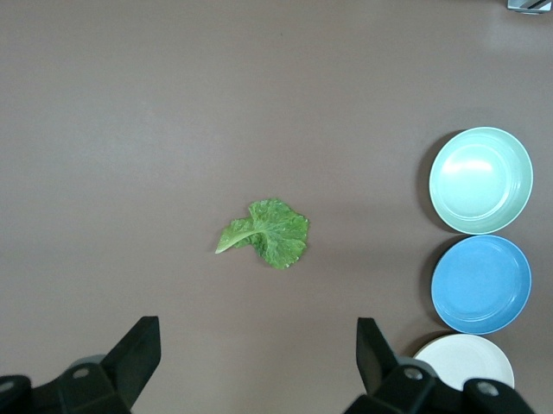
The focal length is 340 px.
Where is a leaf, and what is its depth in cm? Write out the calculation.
Pixel: (275, 228)
Endpoints: (231, 222), (306, 240)
Size in the image = √((306 - 231)² + (240 - 222)²) = 77 px
Physical size ≈ 14.3 cm
Depth = focal length × physical size / size in the image = 340 × 14.3 / 77 = 63.1 cm
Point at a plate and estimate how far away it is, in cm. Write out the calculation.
Pixel: (480, 172)
Endpoints: (481, 127), (481, 234)
Size in the image = 234 - 127 = 107 px
Physical size ≈ 19.8 cm
Depth = focal length × physical size / size in the image = 340 × 19.8 / 107 = 62.9 cm
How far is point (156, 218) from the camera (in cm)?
61.1
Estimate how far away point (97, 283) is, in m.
0.62
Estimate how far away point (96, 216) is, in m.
0.60
